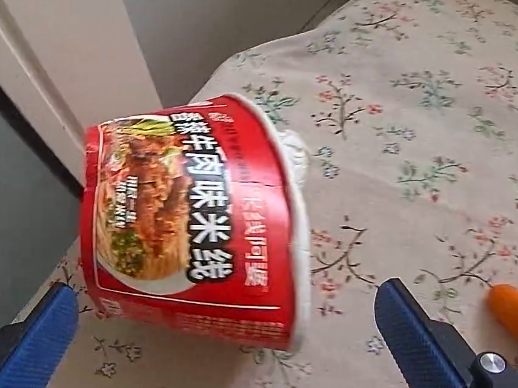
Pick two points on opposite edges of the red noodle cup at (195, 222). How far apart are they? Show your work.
Real span ≈ 8.6 cm
Opposite edges: (81, 225), (307, 221)
Span in pixels = √((307 − 81)² + (225 − 221)²) = 226 px
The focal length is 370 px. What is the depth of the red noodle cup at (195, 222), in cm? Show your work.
Distance = focal length × real span / span in pixels = 370 × 8.6 / 226 = 14.1 cm
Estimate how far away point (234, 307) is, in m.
0.132
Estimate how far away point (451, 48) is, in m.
0.264
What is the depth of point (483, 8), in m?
0.291
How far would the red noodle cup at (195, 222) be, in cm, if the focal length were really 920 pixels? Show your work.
Distance = focal length × real span / span in pixels = 920 × 8.6 / 226 = 35.0 cm
